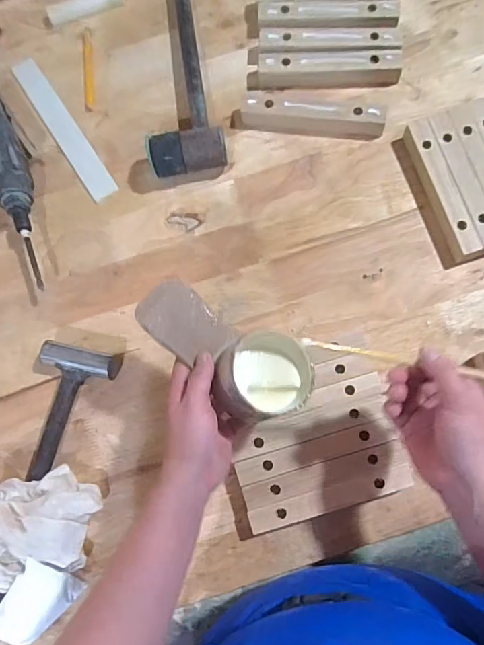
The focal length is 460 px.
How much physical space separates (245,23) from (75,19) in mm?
229

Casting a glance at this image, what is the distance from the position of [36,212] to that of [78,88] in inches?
7.13

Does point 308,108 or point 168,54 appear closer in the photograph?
point 308,108

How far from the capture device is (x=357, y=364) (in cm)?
50.9

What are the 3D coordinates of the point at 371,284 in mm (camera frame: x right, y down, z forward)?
(157, -42, 558)

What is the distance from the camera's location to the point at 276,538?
48.5 centimetres

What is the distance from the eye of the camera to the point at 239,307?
0.57 meters

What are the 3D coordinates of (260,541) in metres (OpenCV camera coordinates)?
(0.020, 0.243, 0.485)

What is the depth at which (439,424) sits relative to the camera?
0.36 m

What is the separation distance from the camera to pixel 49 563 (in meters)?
0.47

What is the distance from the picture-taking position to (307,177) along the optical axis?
1.987ft

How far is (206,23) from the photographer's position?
2.246 feet

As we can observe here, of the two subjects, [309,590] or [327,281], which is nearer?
[309,590]

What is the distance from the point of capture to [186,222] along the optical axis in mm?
607

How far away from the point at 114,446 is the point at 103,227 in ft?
0.90

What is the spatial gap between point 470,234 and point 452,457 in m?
0.30

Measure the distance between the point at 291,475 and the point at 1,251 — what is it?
0.46m

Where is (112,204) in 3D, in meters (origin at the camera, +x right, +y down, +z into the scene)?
(-0.162, -0.145, 0.625)

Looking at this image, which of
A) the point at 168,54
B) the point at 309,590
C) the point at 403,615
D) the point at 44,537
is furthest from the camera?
the point at 168,54

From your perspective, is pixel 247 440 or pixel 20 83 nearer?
pixel 247 440

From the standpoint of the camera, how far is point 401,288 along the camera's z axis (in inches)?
21.69

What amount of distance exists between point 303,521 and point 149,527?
0.19 meters

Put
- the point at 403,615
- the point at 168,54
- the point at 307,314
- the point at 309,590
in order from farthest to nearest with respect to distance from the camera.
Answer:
1. the point at 168,54
2. the point at 307,314
3. the point at 309,590
4. the point at 403,615
